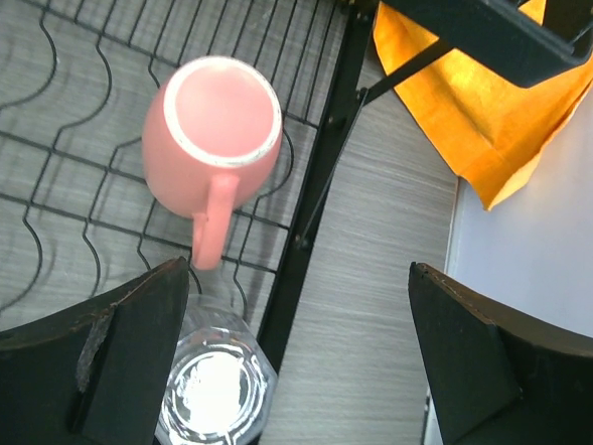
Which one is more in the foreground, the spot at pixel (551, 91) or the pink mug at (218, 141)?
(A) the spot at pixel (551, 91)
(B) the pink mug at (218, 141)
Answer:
B
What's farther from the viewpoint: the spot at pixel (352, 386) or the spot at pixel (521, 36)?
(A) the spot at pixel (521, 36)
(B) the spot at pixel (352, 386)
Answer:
B
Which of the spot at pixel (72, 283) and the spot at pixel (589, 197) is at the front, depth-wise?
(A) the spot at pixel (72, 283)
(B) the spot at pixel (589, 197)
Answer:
A
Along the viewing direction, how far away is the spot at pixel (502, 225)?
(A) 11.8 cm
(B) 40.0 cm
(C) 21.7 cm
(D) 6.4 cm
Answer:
B
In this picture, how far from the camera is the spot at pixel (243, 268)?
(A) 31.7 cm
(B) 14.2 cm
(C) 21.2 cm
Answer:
A
